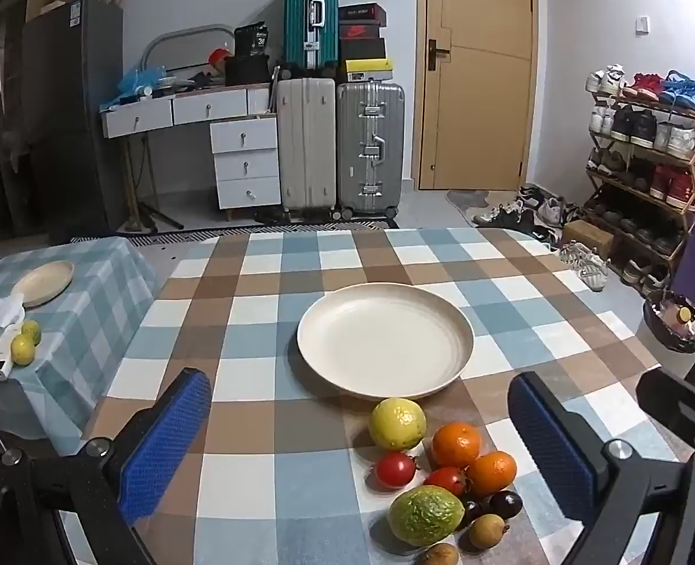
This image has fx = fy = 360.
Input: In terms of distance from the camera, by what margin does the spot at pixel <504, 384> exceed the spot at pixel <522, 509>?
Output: 0.13 meters
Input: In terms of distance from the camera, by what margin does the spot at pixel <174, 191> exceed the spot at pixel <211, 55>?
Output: 0.56 meters
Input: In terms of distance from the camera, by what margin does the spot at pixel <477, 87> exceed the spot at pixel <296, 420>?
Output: 1.78 meters
